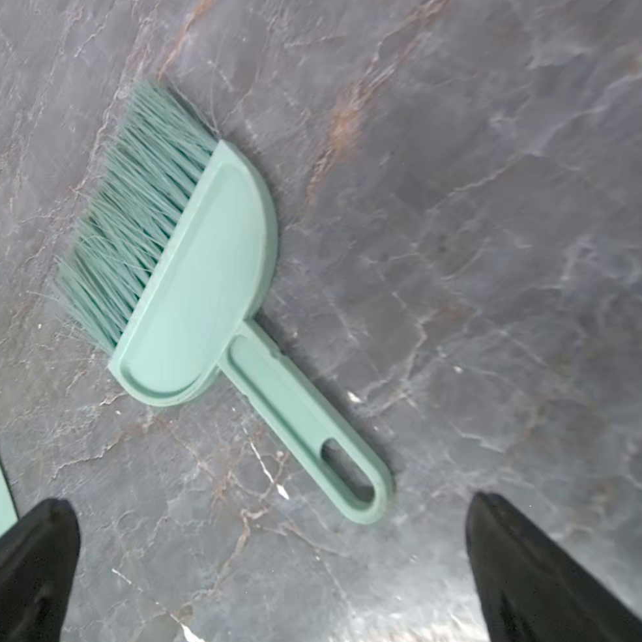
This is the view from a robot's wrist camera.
Relative to the gripper, the mint-green plastic brush near (201, 259) is on the left.
Ignoring sideways offset, the mint-green plastic brush near (201, 259) is ahead of the fingertips along the tool axis by twelve centimetres.
